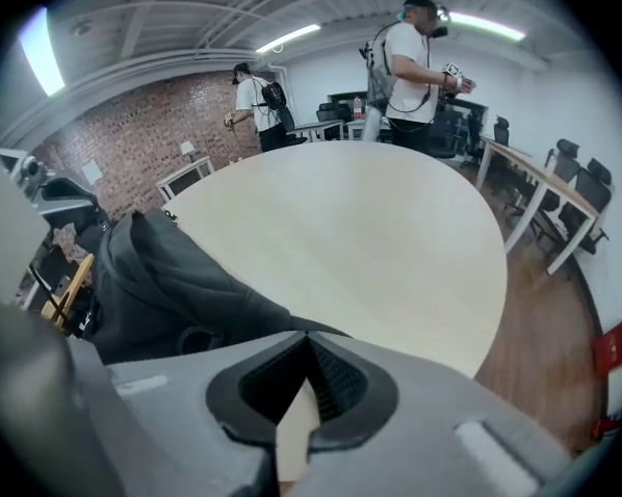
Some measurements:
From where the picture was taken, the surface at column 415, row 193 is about 0.25 m away.
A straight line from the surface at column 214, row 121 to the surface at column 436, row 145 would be 3.75 m long.
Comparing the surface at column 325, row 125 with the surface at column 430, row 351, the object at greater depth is the surface at column 325, row 125.
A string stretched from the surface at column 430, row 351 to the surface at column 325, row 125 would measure 2.72 m.
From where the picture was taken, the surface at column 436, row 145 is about 1.66 m away.
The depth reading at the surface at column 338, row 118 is 3.13 m.
